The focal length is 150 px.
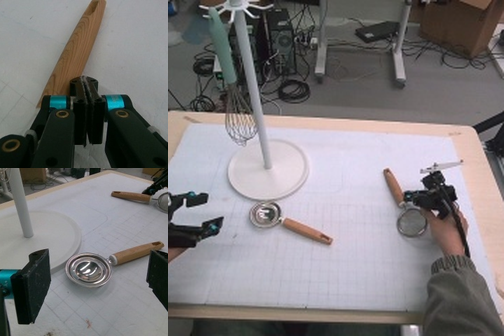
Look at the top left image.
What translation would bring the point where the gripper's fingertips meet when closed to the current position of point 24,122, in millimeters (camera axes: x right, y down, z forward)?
(-42, 23, 1)

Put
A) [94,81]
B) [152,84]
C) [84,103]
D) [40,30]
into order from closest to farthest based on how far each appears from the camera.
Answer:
1. [84,103]
2. [94,81]
3. [152,84]
4. [40,30]

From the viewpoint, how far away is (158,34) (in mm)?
140

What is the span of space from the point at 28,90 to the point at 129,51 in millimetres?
92

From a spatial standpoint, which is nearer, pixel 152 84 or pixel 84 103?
pixel 84 103

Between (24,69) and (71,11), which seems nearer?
(24,69)

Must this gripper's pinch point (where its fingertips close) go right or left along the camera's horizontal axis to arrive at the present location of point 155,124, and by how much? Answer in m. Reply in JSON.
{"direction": "right", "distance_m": 0.053}

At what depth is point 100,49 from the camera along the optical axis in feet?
0.449

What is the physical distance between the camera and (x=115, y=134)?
6.5 cm

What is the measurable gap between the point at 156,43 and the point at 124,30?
29mm

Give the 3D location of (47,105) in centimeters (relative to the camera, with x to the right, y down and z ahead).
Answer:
(-1.9, 1.1, 7.8)

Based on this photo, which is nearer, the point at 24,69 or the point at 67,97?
the point at 67,97

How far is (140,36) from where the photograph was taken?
5.51 inches

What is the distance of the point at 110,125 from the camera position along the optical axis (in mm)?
69

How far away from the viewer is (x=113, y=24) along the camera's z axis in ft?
0.482

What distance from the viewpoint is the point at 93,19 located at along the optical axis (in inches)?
4.52

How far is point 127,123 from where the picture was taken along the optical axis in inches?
2.53

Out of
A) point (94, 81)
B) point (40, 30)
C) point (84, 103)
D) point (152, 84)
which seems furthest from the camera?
point (40, 30)

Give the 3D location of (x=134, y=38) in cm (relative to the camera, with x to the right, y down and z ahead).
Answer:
(4.4, -4.0, 13.9)

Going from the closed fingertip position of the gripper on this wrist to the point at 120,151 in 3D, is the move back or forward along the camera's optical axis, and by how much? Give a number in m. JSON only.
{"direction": "back", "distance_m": 0.050}

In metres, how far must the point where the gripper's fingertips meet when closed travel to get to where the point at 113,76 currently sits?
0.033

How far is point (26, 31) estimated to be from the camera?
0.492ft

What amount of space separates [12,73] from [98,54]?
3.12 inches

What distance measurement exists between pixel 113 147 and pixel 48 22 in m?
0.134

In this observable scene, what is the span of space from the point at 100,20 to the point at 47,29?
54mm

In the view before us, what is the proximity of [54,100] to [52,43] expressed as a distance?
0.263 ft

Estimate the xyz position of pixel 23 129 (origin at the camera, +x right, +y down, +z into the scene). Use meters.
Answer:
(-0.046, 0.035, 0.111)
